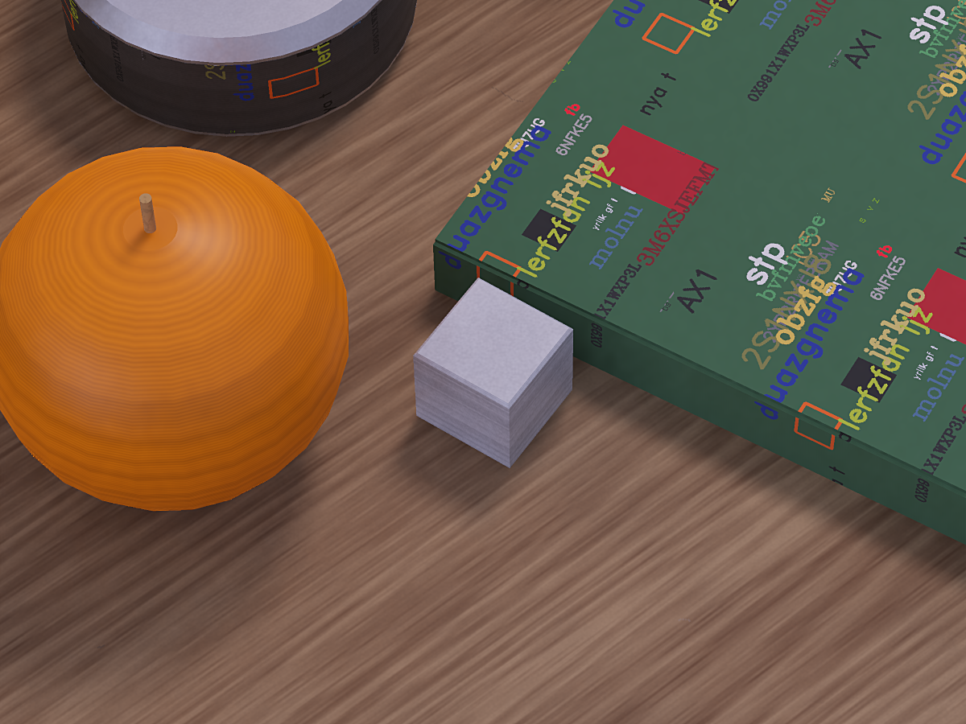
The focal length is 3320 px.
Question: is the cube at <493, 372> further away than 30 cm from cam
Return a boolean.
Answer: true

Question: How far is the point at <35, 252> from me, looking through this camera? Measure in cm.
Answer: I'd say 68.2 cm.

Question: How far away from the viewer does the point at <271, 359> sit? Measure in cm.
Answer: The point at <271, 359> sits about 67.8 cm away.

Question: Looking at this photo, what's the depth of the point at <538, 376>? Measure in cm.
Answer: Approximately 71.4 cm.

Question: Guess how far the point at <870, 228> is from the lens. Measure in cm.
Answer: It's about 74.1 cm away.

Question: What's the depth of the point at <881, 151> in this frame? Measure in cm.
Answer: That's 75.3 cm.

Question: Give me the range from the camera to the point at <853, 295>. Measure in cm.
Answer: I'd estimate 73.1 cm.

